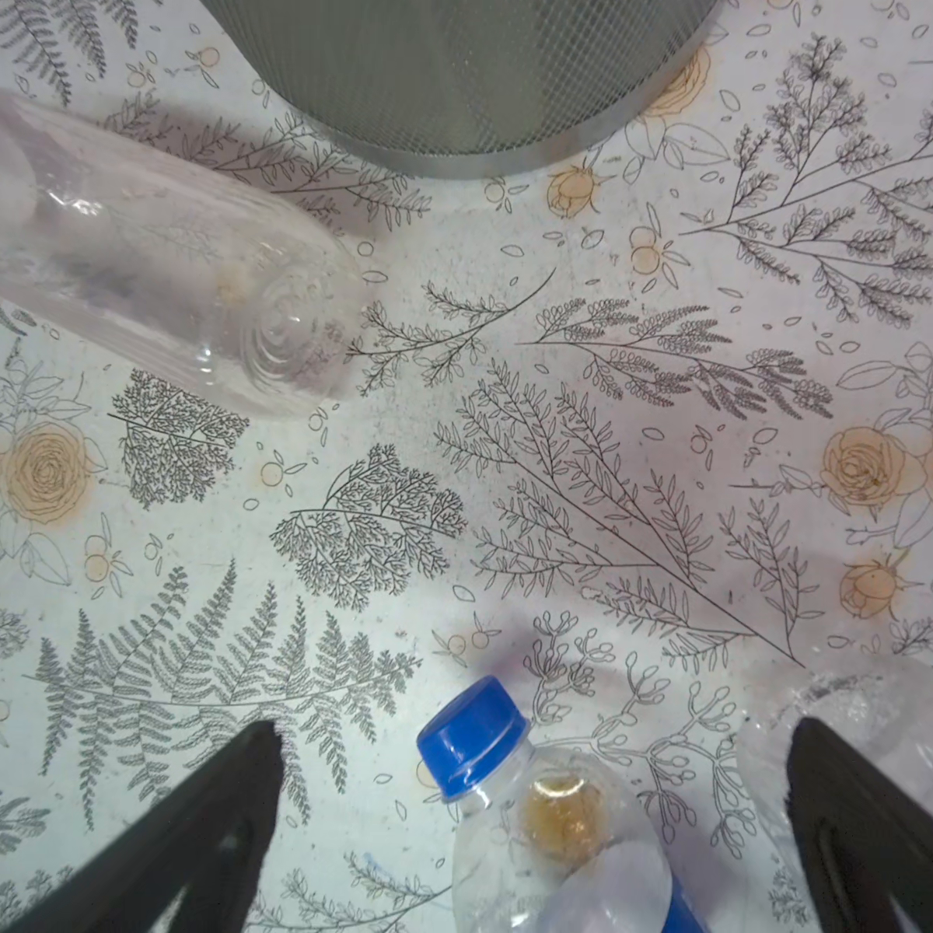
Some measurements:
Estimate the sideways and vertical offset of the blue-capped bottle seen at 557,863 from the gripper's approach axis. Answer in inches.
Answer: Right: 0.2 in, down: 2.7 in.
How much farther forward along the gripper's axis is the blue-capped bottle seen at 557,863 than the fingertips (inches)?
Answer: 0.7 in.
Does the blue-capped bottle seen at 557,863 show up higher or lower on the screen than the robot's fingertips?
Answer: Lower.
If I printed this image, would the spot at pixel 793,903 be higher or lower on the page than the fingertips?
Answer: Lower.
